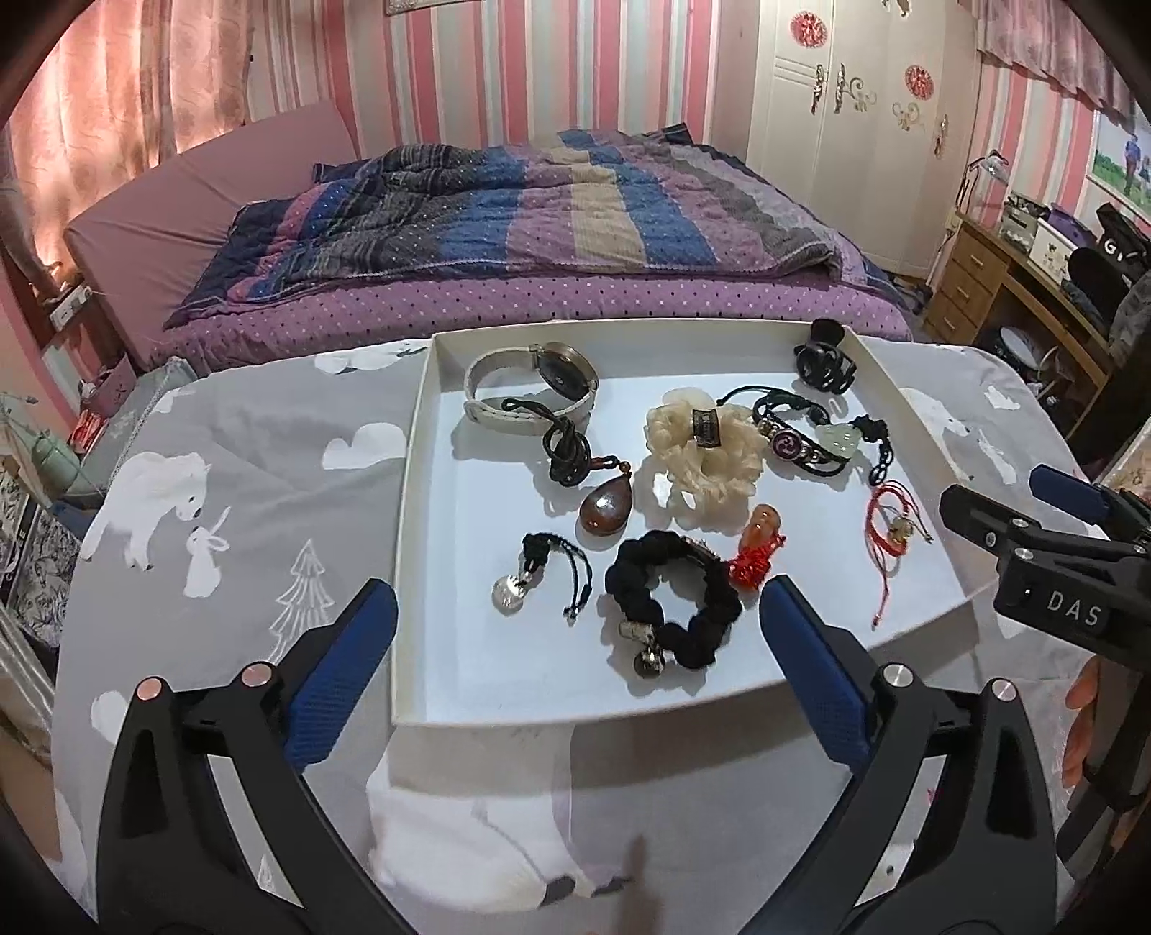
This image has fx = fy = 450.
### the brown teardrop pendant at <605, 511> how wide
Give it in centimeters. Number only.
2.2

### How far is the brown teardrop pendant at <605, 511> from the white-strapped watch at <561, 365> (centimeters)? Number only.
9.2

